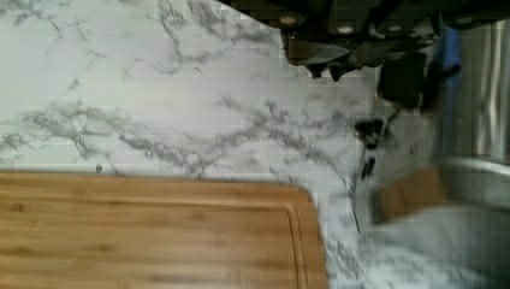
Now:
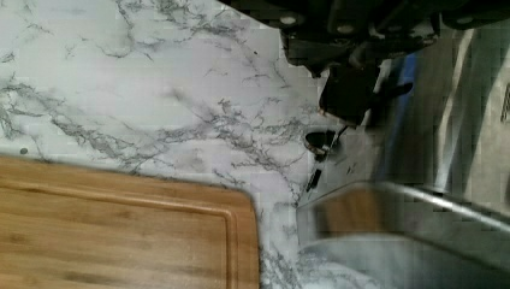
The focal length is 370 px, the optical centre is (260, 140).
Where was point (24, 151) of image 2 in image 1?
[99, 168]
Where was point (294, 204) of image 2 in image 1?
[347, 194]
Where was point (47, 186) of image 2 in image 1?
[126, 197]
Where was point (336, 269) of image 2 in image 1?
[394, 252]
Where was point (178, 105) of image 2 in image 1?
[229, 112]
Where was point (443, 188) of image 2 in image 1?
[502, 160]
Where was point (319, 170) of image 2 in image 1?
[372, 158]
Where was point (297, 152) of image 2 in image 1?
[344, 144]
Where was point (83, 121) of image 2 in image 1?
[148, 135]
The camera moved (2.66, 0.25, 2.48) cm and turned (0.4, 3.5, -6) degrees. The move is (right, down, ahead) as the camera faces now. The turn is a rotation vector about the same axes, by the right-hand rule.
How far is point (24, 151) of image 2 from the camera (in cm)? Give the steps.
In image 1: (99, 168)
Lens distortion: small
With the camera's turn undone = (99, 168) rotated by (-0.4, -3.5, 6) degrees = (69, 153)
Shift in x = 69 - 24 = 45 px
Pixels from centre = 69 - 260 = -191 px
Depth = (focal length * move right - pixels from centre * move ahead) / shift = (370 * 2.66 - (-191) * 2.48) / 45 = (984.2 - (-473.68)) / 45 = 1457.88 / 45 = 32.4 cm
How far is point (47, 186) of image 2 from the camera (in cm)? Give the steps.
In image 1: (126, 197)
Lens distortion: small
With the camera's turn undone = (126, 197) rotated by (-0.4, -3.5, 6) degrees = (94, 185)
Shift in x = 94 - 47 = 47 px
Pixels from centre = 94 - 260 = -166 px
Depth = (focal length * move right - pixels from centre * move ahead) / shift = (370 * 2.66 - (-166) * 2.48) / 47 = (984.2 - (-411.68)) / 47 = 1395.88 / 47 = 29.7 cm
